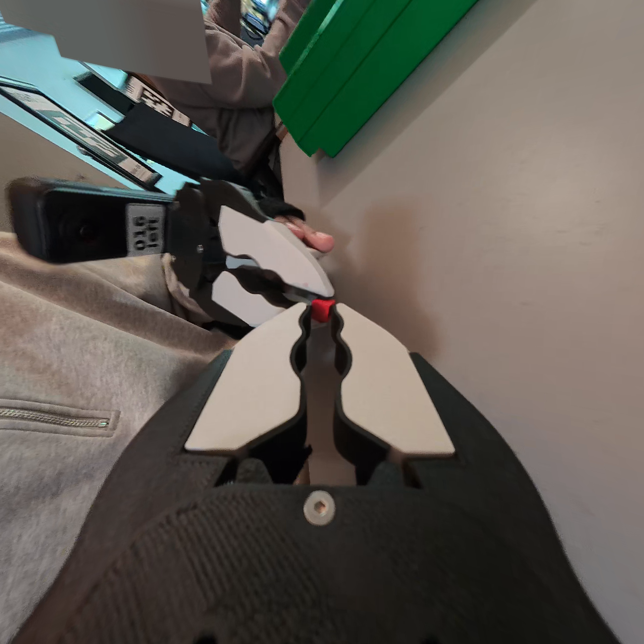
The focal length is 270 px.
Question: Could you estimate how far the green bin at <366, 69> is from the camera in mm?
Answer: 304 millimetres

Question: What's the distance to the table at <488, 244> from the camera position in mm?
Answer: 168 millimetres

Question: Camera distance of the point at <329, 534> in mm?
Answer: 47 millimetres

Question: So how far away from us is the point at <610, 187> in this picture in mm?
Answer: 132 millimetres

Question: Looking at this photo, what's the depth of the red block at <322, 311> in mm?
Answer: 145 millimetres

